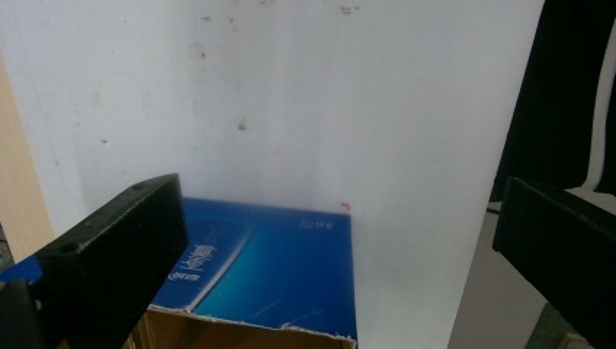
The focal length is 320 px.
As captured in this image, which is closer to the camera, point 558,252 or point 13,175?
point 558,252

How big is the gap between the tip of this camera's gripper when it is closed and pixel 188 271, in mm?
171

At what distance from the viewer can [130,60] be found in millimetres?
304

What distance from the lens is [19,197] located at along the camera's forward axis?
15.02 inches

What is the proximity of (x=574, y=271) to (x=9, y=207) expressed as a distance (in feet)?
1.765

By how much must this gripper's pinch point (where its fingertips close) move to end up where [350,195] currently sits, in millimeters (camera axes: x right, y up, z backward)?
(35, -14, -221)

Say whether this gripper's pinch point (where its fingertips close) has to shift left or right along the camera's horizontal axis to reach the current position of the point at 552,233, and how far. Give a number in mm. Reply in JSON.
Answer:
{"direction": "right", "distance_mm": 49}

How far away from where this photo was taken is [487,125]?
11.69 inches

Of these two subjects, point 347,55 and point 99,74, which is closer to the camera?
point 347,55

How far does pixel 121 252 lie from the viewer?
0.065m

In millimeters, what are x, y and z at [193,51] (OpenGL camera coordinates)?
(-108, 116, -296)

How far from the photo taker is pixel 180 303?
8.10 inches

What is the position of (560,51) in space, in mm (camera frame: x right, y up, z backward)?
(278, 136, -345)

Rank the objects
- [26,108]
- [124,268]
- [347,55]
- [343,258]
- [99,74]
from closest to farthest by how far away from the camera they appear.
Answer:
[124,268] → [343,258] → [347,55] → [99,74] → [26,108]

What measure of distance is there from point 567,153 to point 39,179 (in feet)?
2.070

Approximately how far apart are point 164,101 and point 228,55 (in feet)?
0.267

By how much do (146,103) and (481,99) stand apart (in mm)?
326

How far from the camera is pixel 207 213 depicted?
0.323m

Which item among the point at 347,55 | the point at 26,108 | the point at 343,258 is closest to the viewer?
the point at 343,258

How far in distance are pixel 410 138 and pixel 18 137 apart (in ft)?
1.395

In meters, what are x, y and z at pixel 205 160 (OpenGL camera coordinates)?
(-0.109, 0.015, -0.335)

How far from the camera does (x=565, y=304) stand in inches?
2.88

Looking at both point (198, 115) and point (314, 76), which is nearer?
point (314, 76)

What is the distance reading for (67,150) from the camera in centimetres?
34.5

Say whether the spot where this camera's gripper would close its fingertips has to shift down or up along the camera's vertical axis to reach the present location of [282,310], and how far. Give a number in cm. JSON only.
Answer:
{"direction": "down", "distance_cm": 8.2}

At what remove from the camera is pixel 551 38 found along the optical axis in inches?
13.40

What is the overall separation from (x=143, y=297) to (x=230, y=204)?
276 mm
